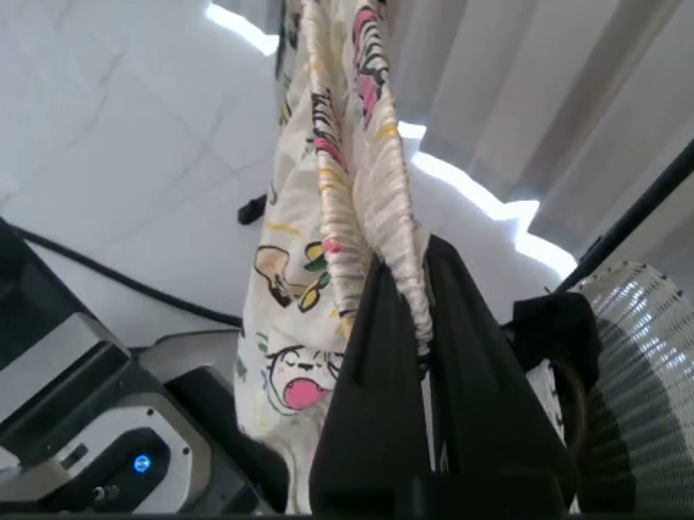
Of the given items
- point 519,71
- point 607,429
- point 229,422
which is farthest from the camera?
point 519,71

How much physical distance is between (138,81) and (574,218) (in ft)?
4.49

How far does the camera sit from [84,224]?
3.967ft

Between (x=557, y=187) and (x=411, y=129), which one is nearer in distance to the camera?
(x=557, y=187)

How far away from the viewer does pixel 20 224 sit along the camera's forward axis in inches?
46.99

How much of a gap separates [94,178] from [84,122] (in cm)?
22.8

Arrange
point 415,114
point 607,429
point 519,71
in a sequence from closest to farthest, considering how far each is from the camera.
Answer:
point 607,429, point 519,71, point 415,114

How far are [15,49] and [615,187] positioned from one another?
5.954ft

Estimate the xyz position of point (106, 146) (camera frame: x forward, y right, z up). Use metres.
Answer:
(1.359, -0.679, 0.322)

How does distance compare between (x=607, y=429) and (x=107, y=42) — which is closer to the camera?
(x=607, y=429)

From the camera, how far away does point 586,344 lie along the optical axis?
23.97 inches

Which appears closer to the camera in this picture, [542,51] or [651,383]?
[651,383]

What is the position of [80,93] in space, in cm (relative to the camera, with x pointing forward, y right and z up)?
(145.6, -80.7, 50.8)

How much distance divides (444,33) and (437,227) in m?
0.51

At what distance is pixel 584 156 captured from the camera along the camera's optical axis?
1062mm

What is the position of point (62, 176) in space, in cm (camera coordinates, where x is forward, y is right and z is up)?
(128.3, -75.6, 22.2)

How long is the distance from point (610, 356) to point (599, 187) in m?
0.44

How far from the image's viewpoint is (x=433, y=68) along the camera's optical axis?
129.6cm

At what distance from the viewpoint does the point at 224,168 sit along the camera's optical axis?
135.5cm

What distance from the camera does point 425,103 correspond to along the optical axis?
4.515 ft

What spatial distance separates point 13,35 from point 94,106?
1.449ft

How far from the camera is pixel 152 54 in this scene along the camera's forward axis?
157.1 centimetres

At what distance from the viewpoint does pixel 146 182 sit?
4.283 ft
